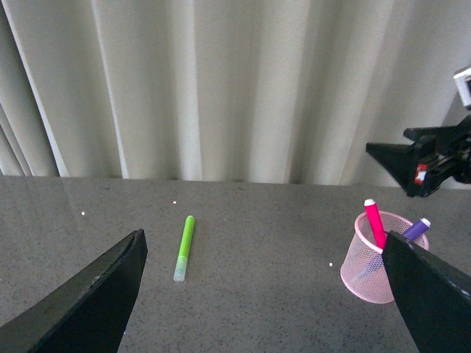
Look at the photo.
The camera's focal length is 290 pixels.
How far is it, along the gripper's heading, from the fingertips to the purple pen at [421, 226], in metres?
Roughly 0.190 metres.
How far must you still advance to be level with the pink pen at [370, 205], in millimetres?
Roughly 202 millimetres.
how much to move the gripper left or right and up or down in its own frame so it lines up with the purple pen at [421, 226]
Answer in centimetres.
Right: 20.9 centimetres and down: 14.7 centimetres.
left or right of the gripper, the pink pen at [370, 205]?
Right.
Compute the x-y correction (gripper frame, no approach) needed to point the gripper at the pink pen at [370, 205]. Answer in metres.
Right: 0.149 metres and down: 0.125 metres.
